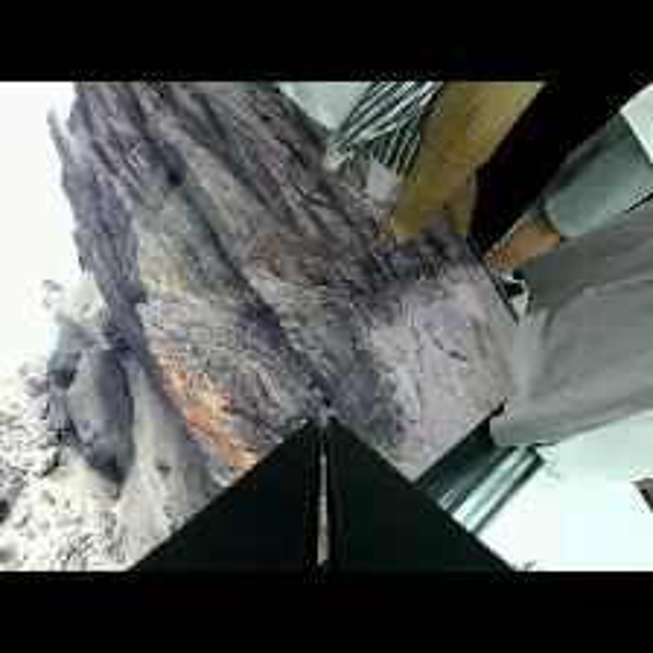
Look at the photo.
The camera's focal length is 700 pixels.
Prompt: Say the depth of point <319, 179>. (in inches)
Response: 41.3

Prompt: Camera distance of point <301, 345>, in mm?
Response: 858

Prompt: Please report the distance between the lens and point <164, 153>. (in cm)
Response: 88.1

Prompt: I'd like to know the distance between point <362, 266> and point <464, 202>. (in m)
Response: 0.340

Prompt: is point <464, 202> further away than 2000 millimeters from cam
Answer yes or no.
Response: No

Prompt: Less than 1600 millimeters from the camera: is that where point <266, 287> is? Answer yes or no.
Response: Yes

